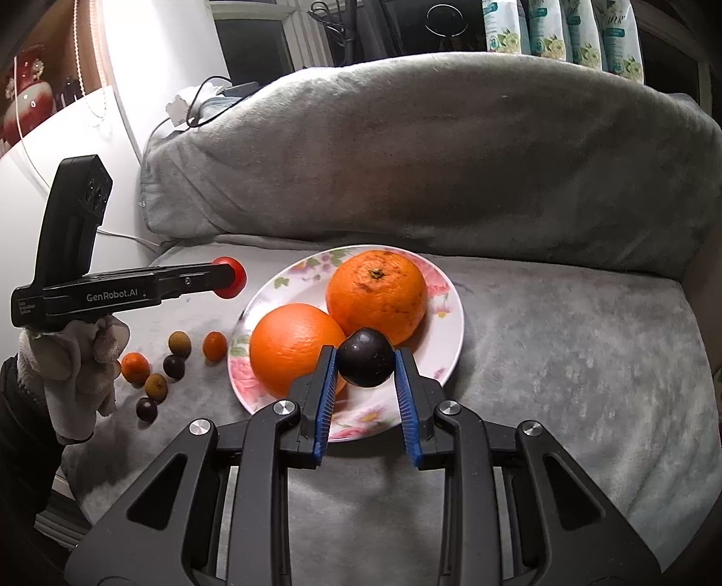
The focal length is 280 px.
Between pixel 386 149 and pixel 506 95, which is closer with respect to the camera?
pixel 506 95

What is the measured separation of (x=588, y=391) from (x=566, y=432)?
0.036 m

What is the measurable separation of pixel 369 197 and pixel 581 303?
21.8 centimetres

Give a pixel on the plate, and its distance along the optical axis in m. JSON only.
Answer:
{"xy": [451, 311], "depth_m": 0.185}

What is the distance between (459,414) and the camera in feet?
0.238

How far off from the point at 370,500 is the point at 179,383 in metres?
0.205

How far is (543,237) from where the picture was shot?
216mm

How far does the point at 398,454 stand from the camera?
5.64 inches

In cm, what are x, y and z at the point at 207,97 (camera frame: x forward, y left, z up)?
(29.7, 23.3, 28.0)

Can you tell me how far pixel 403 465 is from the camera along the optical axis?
137mm

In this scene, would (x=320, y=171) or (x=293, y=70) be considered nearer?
(x=320, y=171)

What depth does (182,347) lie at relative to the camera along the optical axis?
23.4cm

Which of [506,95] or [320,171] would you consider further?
[320,171]

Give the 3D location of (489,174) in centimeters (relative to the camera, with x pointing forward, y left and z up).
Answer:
(20.1, -10.6, 9.1)

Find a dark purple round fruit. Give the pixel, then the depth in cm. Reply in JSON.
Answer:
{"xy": [366, 363], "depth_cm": 11.2}

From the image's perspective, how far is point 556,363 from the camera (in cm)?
15.8

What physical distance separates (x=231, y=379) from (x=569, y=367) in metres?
0.242

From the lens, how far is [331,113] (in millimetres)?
205

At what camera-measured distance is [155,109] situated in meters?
0.358
